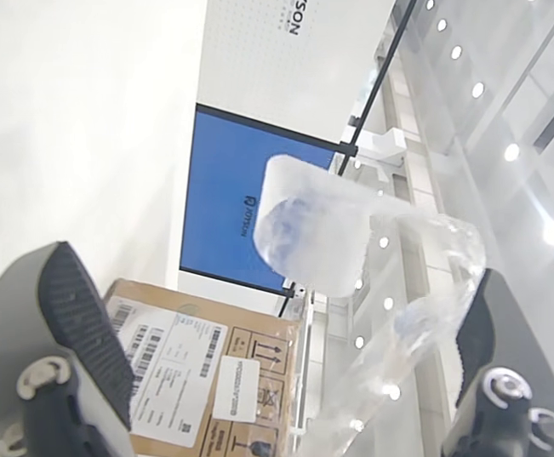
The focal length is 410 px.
Taking depth into account, the spot at <196, 139> and the spot at <185, 243> are 0.94 metres apart.
Taking depth into account, the spot at <521, 331> and the spot at <16, 39> are 0.19 metres apart.
Taking depth into account, the spot at <292, 119> and the spot at <232, 143> are 0.42 metres apart.
The distance between the camera and the spot at <196, 139> comes out to 2.67 metres.
